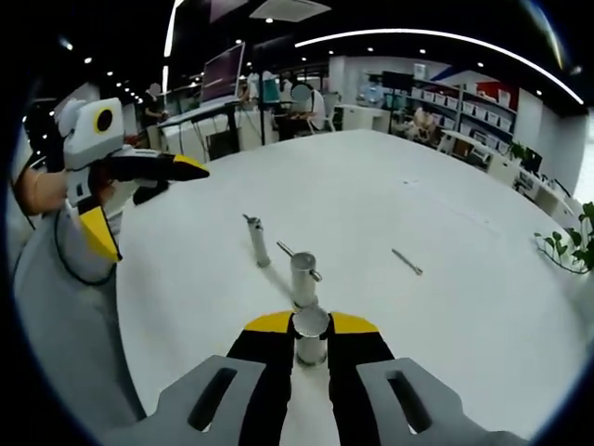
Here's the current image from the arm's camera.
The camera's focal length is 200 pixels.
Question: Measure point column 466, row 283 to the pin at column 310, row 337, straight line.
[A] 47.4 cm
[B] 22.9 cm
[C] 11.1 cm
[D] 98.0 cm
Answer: B

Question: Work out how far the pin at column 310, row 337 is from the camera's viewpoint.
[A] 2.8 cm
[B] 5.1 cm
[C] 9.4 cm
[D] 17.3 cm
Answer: C

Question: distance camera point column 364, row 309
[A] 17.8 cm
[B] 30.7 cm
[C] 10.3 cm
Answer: A

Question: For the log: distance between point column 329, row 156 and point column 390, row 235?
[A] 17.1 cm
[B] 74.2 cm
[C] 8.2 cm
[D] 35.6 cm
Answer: D

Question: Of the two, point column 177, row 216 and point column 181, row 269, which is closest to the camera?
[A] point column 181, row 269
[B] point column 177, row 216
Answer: A

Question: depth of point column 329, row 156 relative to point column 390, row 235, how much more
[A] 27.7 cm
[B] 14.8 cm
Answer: A

